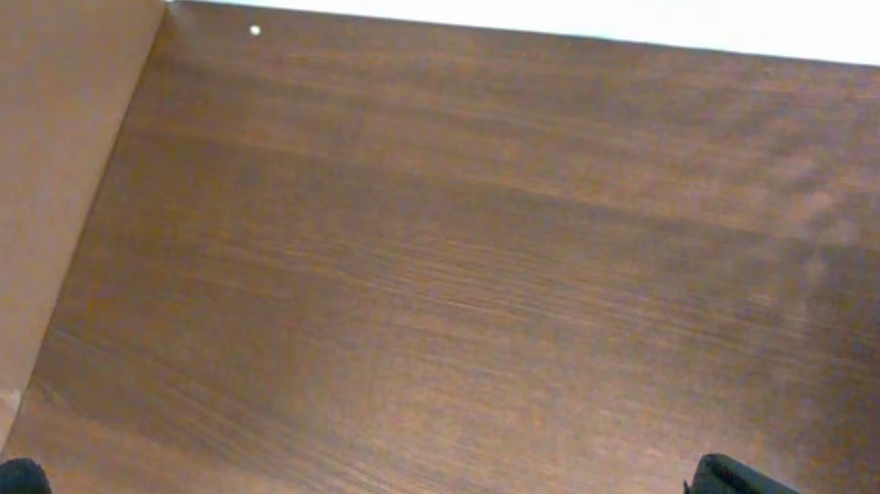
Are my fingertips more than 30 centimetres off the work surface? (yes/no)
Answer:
Yes
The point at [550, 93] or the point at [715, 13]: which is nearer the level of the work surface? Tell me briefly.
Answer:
The point at [550, 93] is lower.
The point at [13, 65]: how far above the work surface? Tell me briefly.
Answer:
It's 12.8 centimetres up.
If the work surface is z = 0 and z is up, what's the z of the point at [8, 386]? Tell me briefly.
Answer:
Its height is 1.6 centimetres.
